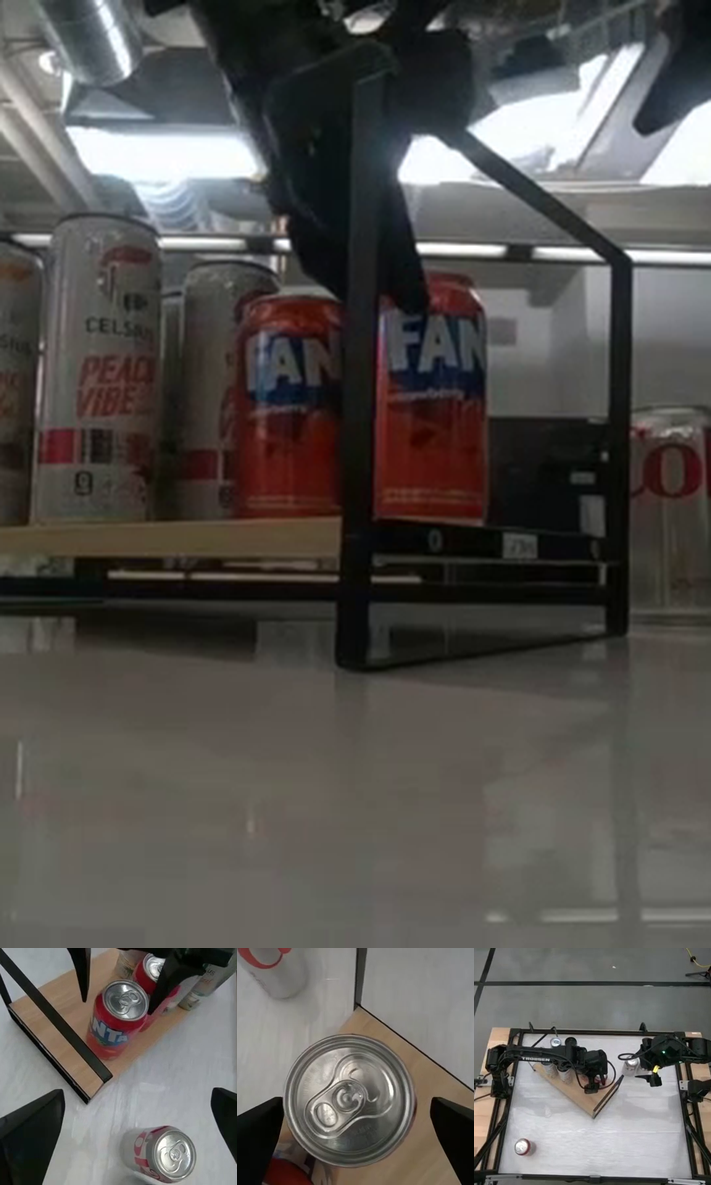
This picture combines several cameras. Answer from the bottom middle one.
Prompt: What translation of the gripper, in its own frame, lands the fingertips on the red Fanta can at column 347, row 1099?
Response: left 0.5 centimeters, up 1.4 centimeters, back 1.9 centimeters

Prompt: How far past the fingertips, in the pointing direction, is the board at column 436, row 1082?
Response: 8.5 centimeters

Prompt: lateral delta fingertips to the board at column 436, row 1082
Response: right 8.3 centimeters

